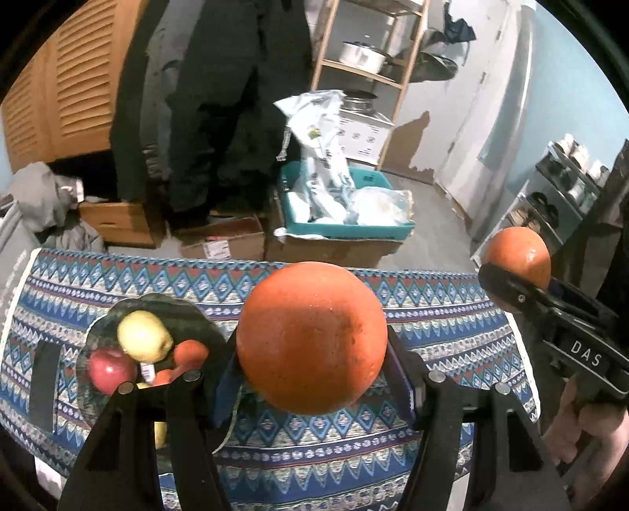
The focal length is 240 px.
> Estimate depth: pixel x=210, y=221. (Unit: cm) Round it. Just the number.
79
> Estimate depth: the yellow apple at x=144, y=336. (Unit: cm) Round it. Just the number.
24
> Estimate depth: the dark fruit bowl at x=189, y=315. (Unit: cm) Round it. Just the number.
30
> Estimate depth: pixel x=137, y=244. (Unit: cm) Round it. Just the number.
75
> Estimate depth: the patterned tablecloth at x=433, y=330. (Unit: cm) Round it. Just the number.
42
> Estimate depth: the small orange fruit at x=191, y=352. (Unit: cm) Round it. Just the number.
26
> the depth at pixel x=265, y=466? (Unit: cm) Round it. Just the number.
20
